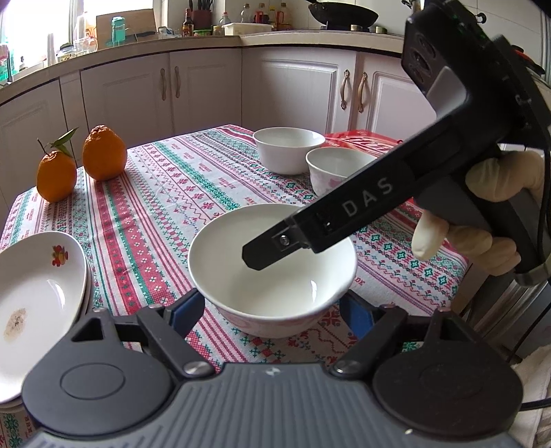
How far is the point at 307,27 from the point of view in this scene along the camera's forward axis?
1.178 m

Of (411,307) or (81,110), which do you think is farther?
(81,110)

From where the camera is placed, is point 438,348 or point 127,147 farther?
point 127,147

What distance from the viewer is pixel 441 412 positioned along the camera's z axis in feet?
0.120

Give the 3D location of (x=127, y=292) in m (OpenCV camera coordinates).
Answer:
(-0.128, 0.053, 0.195)

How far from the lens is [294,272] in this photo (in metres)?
0.184

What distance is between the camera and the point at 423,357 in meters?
0.057

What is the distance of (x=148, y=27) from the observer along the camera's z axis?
95.7 cm

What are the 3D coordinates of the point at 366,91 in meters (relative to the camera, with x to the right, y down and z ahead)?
(0.310, -0.466, 0.720)

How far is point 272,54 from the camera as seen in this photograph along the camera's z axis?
909 millimetres

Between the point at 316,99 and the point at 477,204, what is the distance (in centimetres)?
90.7

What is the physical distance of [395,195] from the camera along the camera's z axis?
0.288 feet

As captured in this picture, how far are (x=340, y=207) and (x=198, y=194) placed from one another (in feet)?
0.885

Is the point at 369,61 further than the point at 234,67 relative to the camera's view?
No

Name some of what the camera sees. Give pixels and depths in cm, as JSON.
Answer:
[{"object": "white bowl", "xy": [276, 286], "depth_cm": 18.1}, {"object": "red bag", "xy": [362, 138], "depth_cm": 60.5}]

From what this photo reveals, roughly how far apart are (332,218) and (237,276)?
0.098 metres

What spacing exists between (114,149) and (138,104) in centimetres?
71.0

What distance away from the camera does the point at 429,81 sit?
0.391 ft
